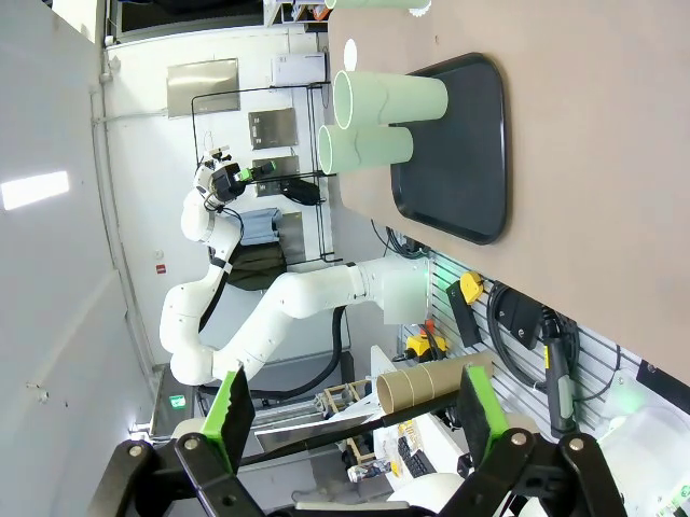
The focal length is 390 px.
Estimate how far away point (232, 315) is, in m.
4.364
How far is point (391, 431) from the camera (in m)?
1.235
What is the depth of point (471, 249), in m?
0.563
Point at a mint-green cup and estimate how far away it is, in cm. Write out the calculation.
Pixel: (372, 145)
Edges: (318, 149), (412, 149)
Size in the image = 412 - 318 = 94 px
Actual size ≈ 17.0 cm
Distance = focal length * actual size / size in the image = 390 * 17.0 / 94 = 70.5 cm
